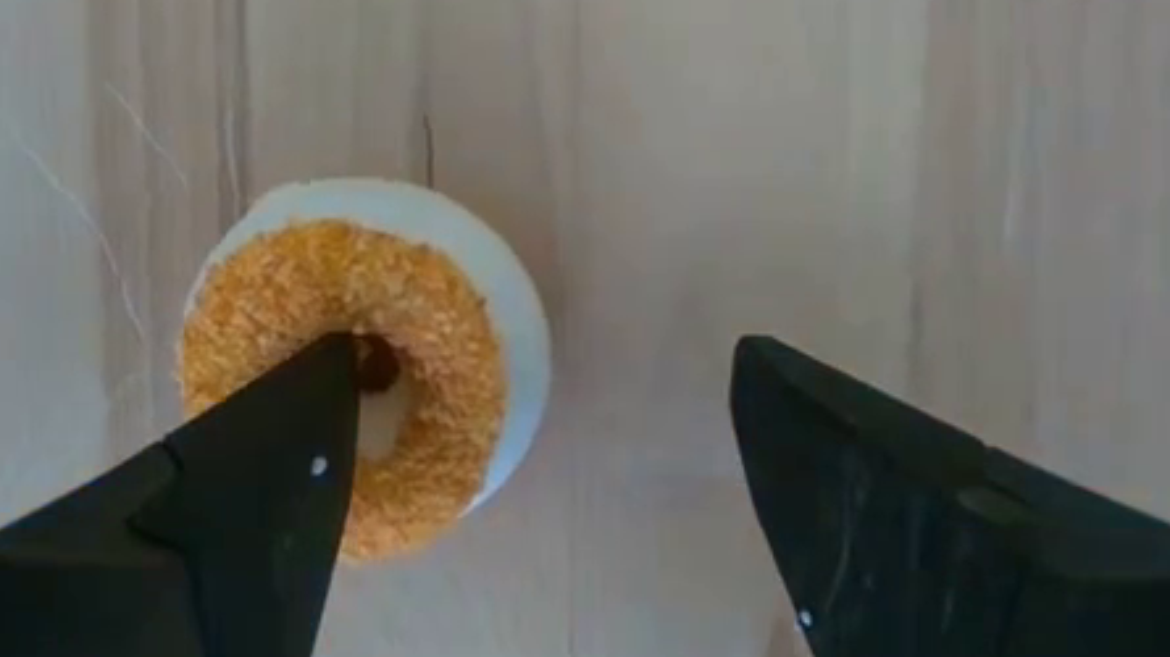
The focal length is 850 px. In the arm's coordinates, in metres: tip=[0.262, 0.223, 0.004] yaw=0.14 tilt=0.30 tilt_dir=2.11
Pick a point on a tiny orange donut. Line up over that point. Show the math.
Tiny orange donut: pixel (361, 390)
Where the gripper would land: (561, 376)
Gap right in the picture ≈ -0.022 m
Gap up in the picture ≈ 0.002 m
Picture right, in the arm's axes = (cos(yaw), sin(yaw)) = (cos(0.14), sin(0.14)) = (0.990, 0.140)
Picture up, in the arm's axes = (-sin(yaw), cos(yaw)) = (-0.140, 0.990)
Move = gap right * picture right + gap up * picture up = -0.022 * (0.990, 0.140) + 0.002 * (-0.140, 0.990) = (-0.022, -0.001) m
Target = tip + move = (0.262, 0.223) + (-0.022, -0.001) = (0.240, 0.222) m
Distance to move = sqrt((-0.022)^2 + (-0.001)^2) = 0.022 m
Lined up to begin with (within 0.02 m)? 0.022 >= 0.02, so no
